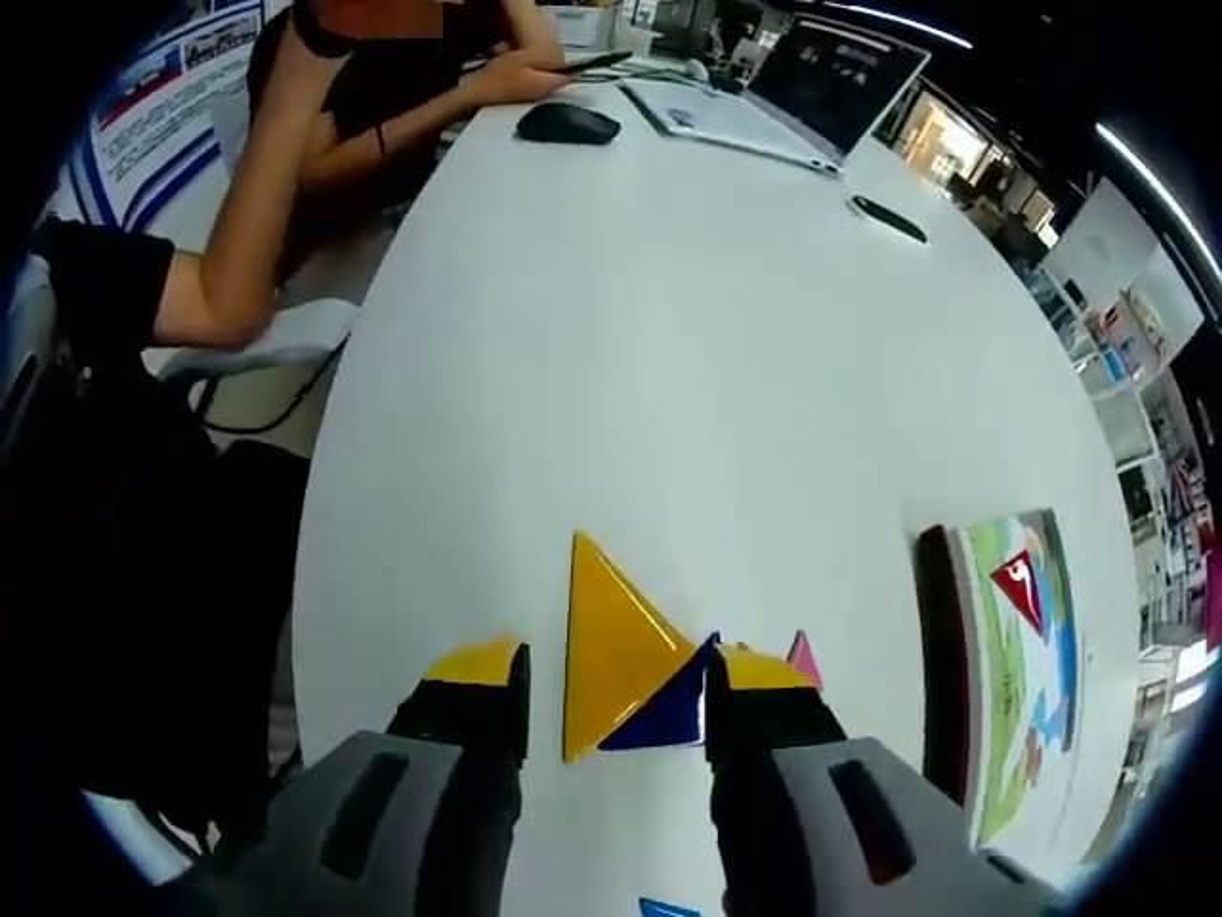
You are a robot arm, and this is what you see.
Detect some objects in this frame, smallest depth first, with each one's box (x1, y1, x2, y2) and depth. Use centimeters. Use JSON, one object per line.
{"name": "blue triangle tile", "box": [600, 634, 720, 751], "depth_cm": 11.7}
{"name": "yellow triangle tile", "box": [563, 533, 695, 762], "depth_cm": 12.6}
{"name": "red triangle tile", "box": [787, 630, 823, 690], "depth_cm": 13.2}
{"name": "white chair", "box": [143, 298, 359, 382], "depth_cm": 25.4}
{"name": "black computer mouse", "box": [517, 101, 621, 145], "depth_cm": 27.7}

